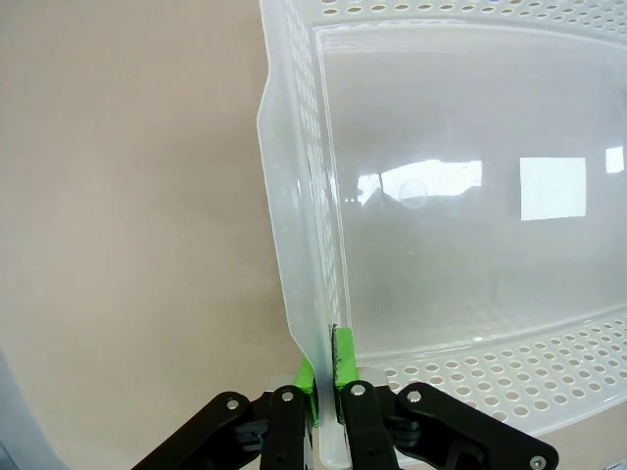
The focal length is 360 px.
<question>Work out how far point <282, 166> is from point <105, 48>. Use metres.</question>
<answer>approximately 0.189 metres</answer>
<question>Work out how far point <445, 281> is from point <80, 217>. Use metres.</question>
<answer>approximately 0.250 metres</answer>
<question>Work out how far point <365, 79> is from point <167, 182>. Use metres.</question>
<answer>approximately 0.131 metres</answer>
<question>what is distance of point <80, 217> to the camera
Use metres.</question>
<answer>approximately 0.219 metres</answer>
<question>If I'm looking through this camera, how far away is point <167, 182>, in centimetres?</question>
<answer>approximately 20.4 centimetres</answer>
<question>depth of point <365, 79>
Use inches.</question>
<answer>approximately 6.9 inches</answer>
